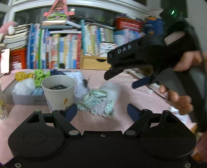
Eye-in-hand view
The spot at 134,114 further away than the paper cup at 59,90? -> no
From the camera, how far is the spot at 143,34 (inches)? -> approx. 25.8 in
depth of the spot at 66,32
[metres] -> approx. 0.501 m
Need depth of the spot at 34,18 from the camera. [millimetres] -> approx. 566 mm
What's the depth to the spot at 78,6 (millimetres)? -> approx. 595 mm
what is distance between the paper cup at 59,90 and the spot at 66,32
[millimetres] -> approx. 486 mm
